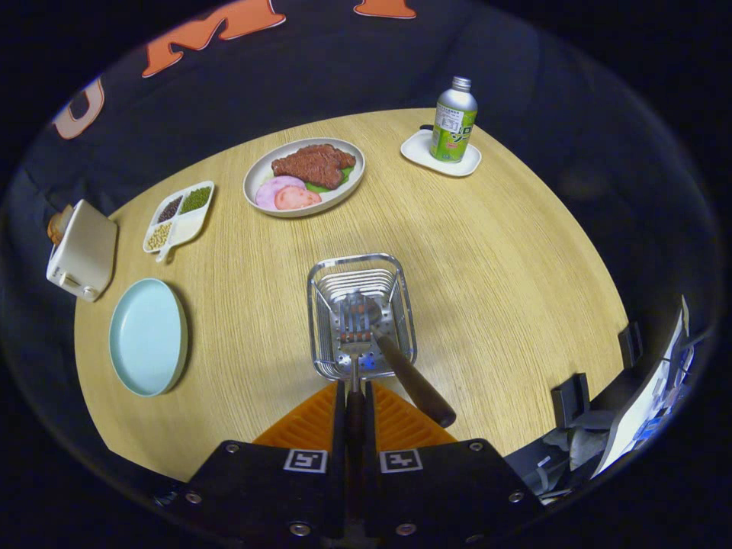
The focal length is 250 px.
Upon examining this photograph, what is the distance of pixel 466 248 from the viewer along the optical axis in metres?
0.318

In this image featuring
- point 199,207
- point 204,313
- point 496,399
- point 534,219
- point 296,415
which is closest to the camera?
point 296,415

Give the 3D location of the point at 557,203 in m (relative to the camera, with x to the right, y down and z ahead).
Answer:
(0.372, -0.161, 0.361)

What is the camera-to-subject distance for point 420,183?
37.8 cm

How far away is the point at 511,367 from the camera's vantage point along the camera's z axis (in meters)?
0.243

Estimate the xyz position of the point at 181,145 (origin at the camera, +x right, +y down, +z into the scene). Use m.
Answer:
(-0.533, -0.449, 0.484)

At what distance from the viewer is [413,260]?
31.3cm

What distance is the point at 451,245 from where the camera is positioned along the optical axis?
0.322m

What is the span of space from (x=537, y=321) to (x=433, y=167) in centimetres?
32.3

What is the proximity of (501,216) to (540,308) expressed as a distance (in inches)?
6.80

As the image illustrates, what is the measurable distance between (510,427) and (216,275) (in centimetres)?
46.2

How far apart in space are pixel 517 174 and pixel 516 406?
18.08 inches

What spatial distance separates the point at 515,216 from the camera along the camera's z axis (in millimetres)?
344

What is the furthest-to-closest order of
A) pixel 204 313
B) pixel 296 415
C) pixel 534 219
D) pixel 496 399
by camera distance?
pixel 534 219 → pixel 204 313 → pixel 496 399 → pixel 296 415

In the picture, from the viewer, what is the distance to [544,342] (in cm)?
25.2

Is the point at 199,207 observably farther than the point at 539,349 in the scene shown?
Yes

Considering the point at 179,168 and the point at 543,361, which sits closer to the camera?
the point at 543,361

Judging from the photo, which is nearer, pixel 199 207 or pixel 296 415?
pixel 296 415

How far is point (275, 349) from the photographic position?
269mm

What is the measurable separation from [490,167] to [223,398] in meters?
0.617

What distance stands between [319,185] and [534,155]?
2.839 feet

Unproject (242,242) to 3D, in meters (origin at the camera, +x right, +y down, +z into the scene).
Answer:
(-0.186, -0.058, 0.346)

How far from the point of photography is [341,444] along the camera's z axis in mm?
74
